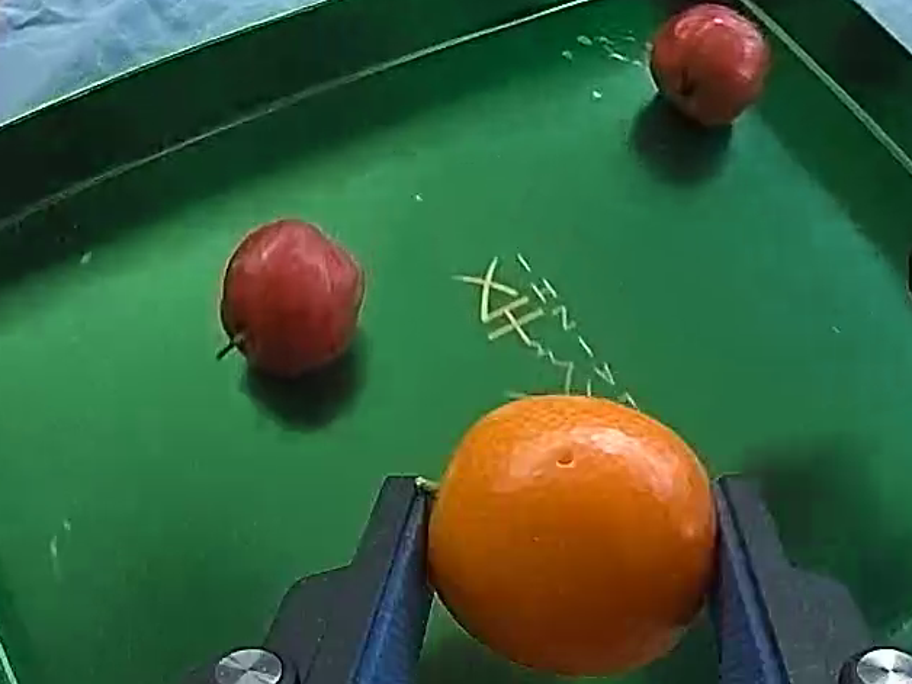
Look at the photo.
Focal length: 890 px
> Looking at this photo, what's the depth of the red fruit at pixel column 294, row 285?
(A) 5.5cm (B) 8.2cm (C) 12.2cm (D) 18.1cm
(D) 18.1cm
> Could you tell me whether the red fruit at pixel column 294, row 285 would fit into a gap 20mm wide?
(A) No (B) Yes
(A) No
